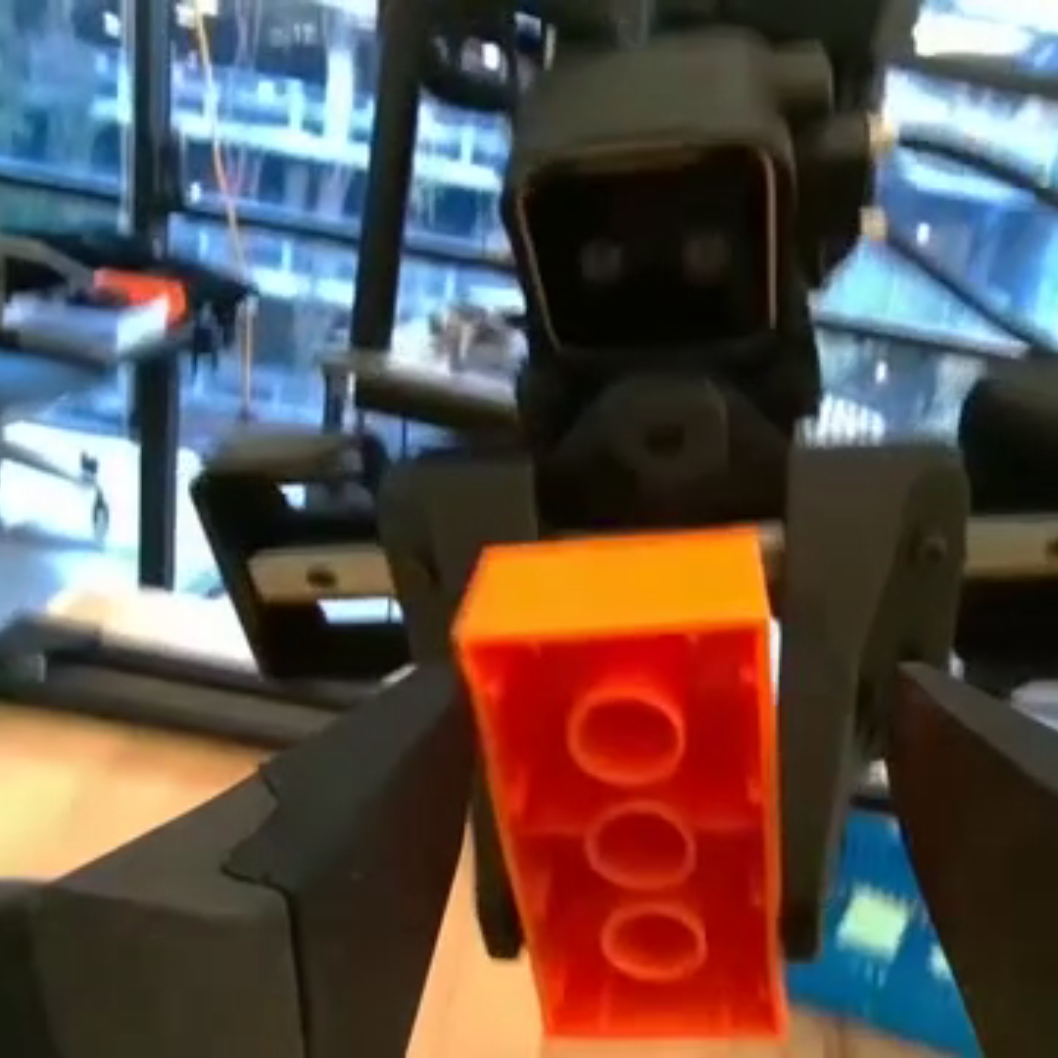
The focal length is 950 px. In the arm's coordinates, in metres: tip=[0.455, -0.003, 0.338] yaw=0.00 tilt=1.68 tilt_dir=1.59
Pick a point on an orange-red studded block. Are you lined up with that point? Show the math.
Orange-red studded block: at (609, 627)
Going straight down, the gripper lands at: (652, 846)
Error right in the image ≈ -0.011 m
Error up in the image ≈ -0.004 m
Image right, in the arm's axes = (cos(yaw), sin(yaw)) = (cos(0.00), sin(0.00)) = (1.000, 0.000)
Image up, in the arm's axes = (-sin(yaw), cos(yaw)) = (0.000, 1.000)
Move = error right × image right + error up × image up = -0.011 × (1.000, 0.000) + (-0.004) × (0.000, 1.000) = (-0.011, -0.004) m
Target = tip + move = (0.455, -0.003) + (-0.011, -0.004) = (0.444, -0.007) m
Distance to move = √((-0.011)² + (-0.004)²) = 0.012 m
Lined up (within 0.02 m)? 0.012 < 0.02, so yes
